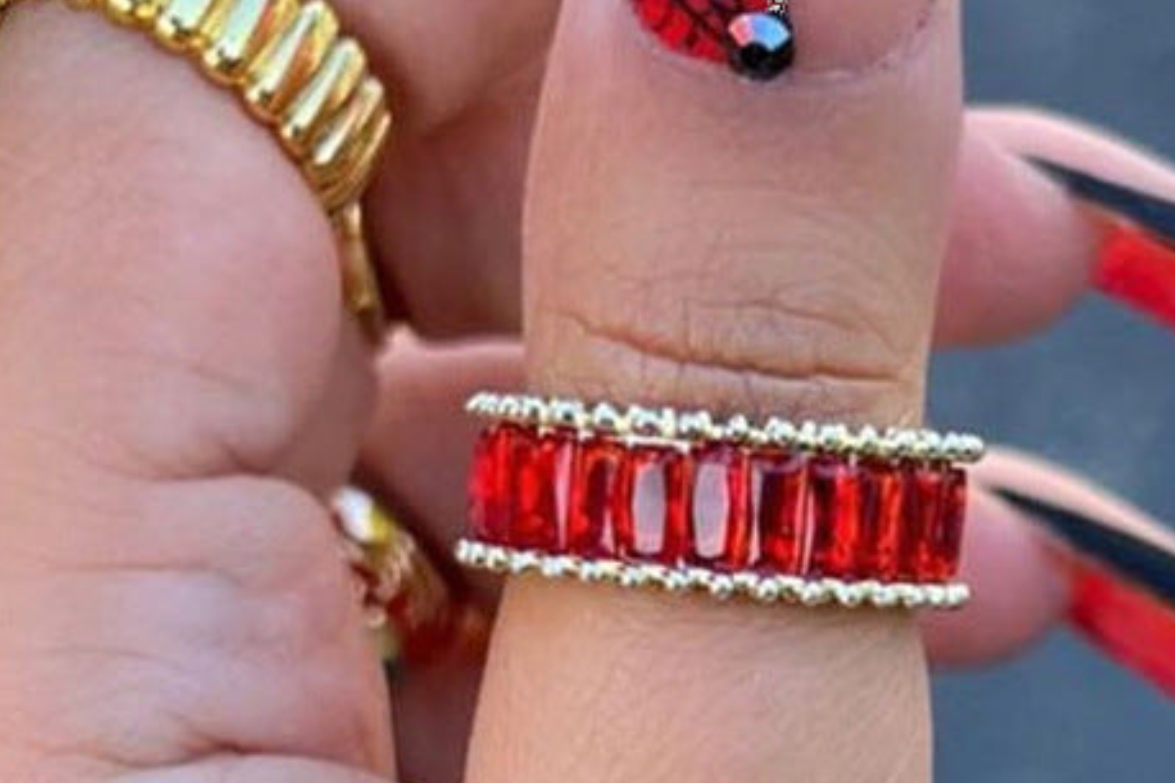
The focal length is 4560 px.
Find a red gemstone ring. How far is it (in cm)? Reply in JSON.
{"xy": [717, 504], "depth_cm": 18.3}
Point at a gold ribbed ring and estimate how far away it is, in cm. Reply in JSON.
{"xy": [209, 29], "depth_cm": 21.9}
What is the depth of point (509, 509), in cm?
18.6
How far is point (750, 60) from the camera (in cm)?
18.0
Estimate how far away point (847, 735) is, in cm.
18.6
